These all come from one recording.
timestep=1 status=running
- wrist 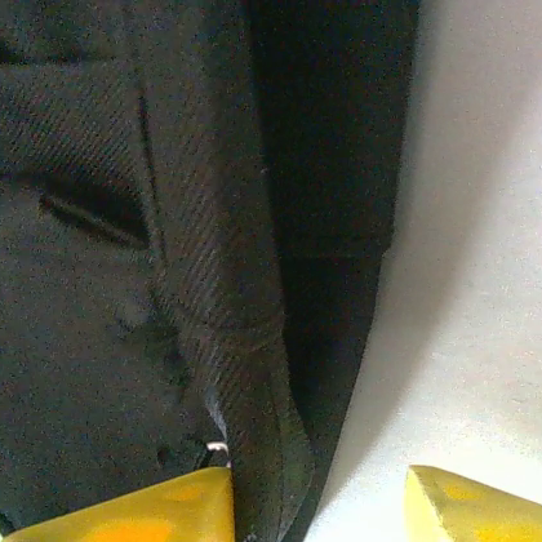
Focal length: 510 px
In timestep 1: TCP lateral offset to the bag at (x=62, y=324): 9 centimeters left
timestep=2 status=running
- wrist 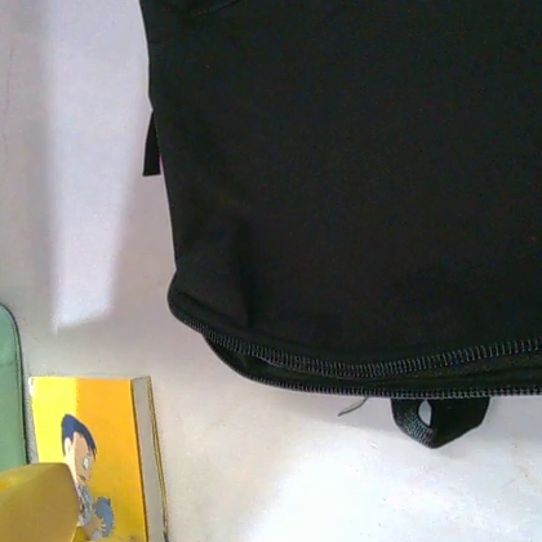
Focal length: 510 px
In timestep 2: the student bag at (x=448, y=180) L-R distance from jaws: 5 centimeters right
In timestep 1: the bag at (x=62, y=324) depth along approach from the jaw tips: 9 centimeters
